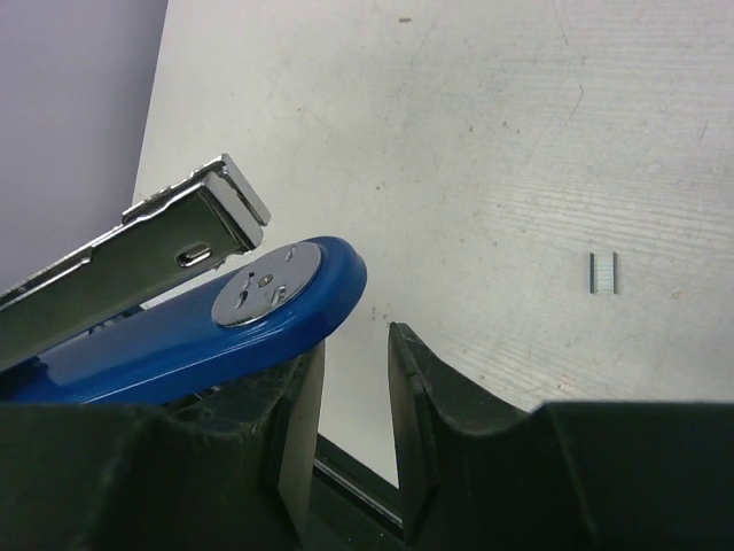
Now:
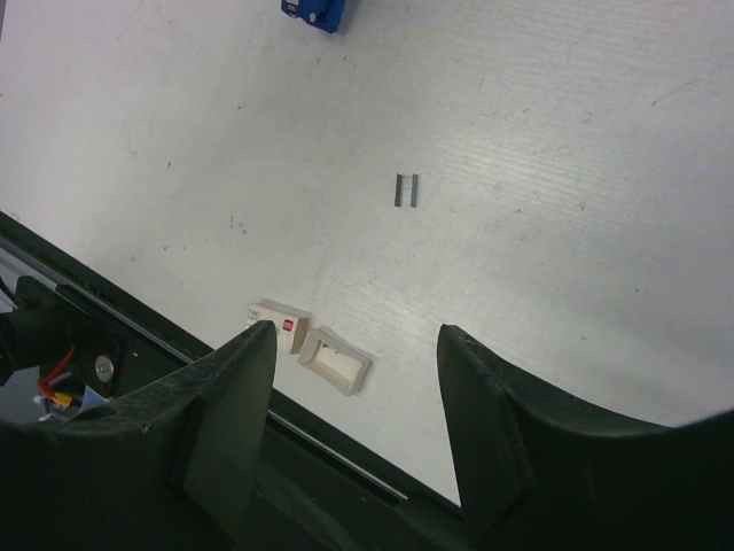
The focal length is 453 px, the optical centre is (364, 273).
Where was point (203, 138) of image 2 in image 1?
[338, 223]
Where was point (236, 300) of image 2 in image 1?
[382, 403]
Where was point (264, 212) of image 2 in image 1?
[412, 302]
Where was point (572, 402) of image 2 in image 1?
on the gripper
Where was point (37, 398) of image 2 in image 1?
hidden
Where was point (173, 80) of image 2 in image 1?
[304, 166]
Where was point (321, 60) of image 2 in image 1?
[474, 129]
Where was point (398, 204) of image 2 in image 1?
[593, 290]
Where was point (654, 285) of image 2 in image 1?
out of view
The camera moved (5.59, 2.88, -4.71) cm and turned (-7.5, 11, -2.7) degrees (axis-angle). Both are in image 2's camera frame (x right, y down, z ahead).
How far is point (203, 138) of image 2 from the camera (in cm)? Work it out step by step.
In image 1: (338, 223)
Lens distortion: small
With the camera's turn undone = (338, 223) rotated by (7.5, -11, 2.7) degrees = (251, 156)
Parallax in x = 251 - 203 = 48 px
Pixels from centre = 251 - 364 = -113 px
Depth = (focal length · move right - pixels from centre · move ahead) / parallax = (453 · 5.59 - (-113) · (-4.71)) / 48 = (2532.27 - 532.23) / 48 = 2000.04 / 48 = 41.7 cm
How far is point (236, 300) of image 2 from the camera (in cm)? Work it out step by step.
In image 1: (382, 403)
Lens distortion: small
With the camera's turn undone = (382, 403) rotated by (7.5, -11, 2.7) degrees = (290, 340)
Parallax in x = 290 - 236 = 54 px
Pixels from centre = 290 - 364 = -74 px
Depth = (focal length · move right - pixels from centre · move ahead) / parallax = (453 · 5.59 - (-74) · (-4.71)) / 54 = (2532.27 - 348.54) / 54 = 2183.73 / 54 = 40.4 cm
